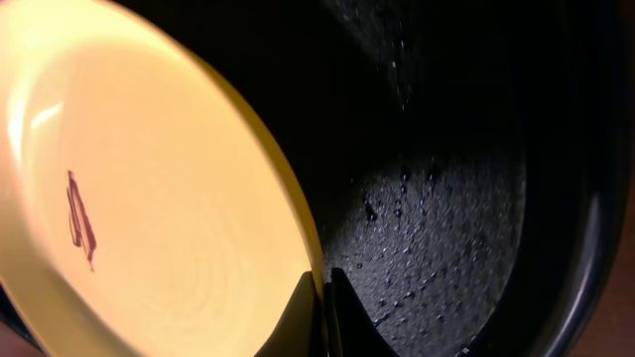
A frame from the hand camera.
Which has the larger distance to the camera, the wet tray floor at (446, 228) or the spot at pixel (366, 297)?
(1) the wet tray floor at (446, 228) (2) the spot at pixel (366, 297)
(2)

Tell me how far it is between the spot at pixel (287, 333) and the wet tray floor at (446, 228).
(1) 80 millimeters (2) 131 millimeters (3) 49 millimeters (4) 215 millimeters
(1)

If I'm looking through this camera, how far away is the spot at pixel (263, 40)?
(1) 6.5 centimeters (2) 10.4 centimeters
(2)

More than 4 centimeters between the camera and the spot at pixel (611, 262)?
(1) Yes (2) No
(1)

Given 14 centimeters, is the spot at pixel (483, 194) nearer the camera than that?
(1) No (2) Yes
(2)

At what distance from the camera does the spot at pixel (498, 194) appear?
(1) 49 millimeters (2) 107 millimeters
(2)

